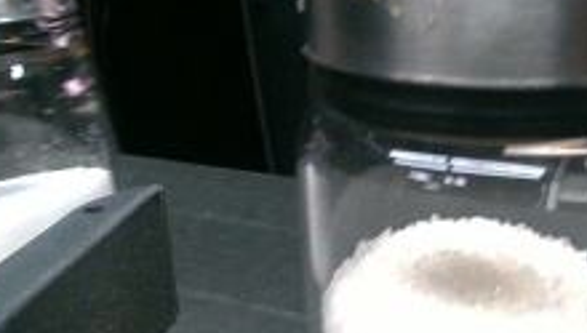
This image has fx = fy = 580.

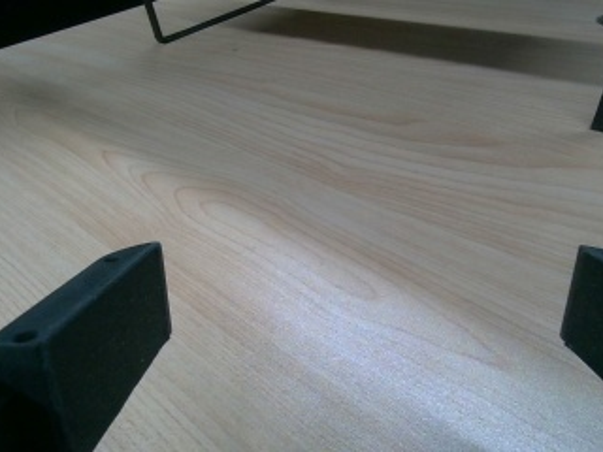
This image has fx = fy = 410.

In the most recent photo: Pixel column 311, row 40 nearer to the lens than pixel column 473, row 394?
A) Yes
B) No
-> B
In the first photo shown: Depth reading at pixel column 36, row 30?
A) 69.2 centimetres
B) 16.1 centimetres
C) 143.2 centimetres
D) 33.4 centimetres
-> B
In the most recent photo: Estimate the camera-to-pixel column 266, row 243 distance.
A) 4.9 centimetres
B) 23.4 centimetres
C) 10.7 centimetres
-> B
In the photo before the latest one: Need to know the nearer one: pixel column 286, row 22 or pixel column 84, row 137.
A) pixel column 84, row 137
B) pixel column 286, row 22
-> A
